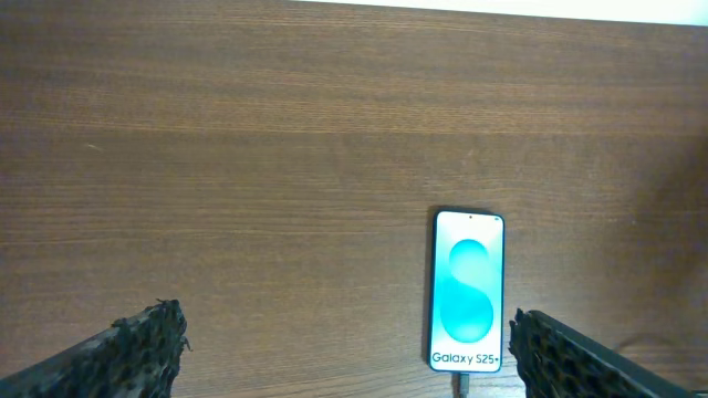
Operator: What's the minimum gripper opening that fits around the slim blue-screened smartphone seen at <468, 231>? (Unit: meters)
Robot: 0.075 m
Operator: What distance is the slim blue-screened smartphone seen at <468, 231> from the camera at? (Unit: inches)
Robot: 14.6 in
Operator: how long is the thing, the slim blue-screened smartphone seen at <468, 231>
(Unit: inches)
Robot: 6.3 in
